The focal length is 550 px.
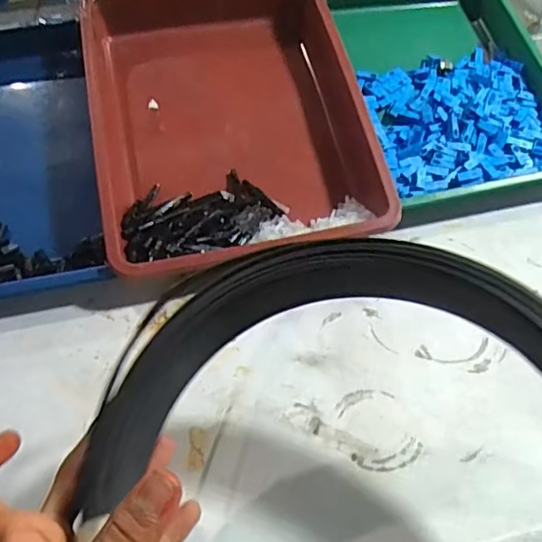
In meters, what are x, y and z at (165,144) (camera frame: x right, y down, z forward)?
(-0.110, -0.131, 0.572)

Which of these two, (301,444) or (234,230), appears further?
(234,230)

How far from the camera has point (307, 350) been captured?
0.442m

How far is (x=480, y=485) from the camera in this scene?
1.154ft

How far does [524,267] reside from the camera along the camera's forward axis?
1.633ft

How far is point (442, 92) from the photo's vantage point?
0.603m

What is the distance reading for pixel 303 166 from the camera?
566mm

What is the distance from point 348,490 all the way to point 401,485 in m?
0.034

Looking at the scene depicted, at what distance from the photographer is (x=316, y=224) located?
1.782 ft

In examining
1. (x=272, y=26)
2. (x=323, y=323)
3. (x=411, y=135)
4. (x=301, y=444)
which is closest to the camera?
(x=301, y=444)

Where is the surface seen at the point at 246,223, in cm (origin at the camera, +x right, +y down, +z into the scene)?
(-2.4, -4.6, 52.8)

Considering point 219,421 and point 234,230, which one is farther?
point 234,230

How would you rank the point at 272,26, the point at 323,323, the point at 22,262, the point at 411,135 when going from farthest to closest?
1. the point at 272,26
2. the point at 411,135
3. the point at 22,262
4. the point at 323,323

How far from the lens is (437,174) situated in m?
0.552

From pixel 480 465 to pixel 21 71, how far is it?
1.905 ft

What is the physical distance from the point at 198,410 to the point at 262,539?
0.347 ft

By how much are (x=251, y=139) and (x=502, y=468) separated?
15.31 inches

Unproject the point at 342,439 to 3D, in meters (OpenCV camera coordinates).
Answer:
(0.049, 0.117, 0.383)

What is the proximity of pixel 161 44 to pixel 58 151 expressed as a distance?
0.171 m

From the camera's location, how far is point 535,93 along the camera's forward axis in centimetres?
61.1

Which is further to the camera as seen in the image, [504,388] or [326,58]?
[326,58]

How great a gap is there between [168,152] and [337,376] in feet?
0.968

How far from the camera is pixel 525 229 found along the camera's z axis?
0.534 meters
